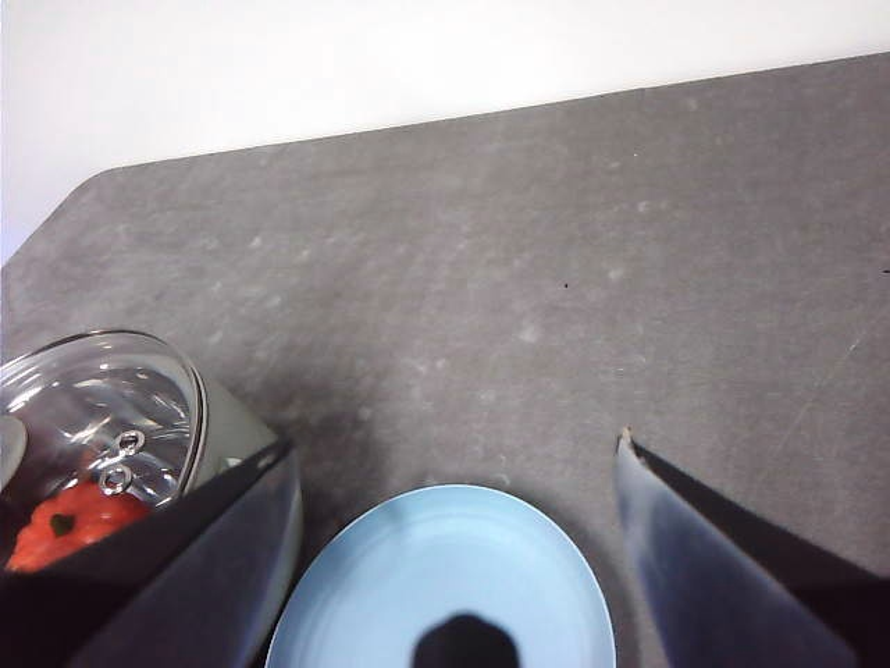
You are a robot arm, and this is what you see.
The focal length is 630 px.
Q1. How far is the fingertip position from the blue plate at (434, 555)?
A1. Around 29.0 cm

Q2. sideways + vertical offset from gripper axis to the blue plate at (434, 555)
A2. 1.3 cm to the left, then 20.5 cm down

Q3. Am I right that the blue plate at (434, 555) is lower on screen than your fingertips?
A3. Yes

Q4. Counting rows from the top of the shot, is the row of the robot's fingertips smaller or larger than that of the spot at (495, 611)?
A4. Smaller

